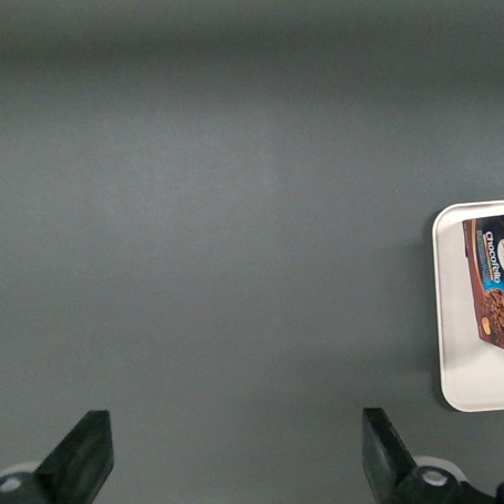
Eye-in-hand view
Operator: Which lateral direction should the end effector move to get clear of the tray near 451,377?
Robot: left
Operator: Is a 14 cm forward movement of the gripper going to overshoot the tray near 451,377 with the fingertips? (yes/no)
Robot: no
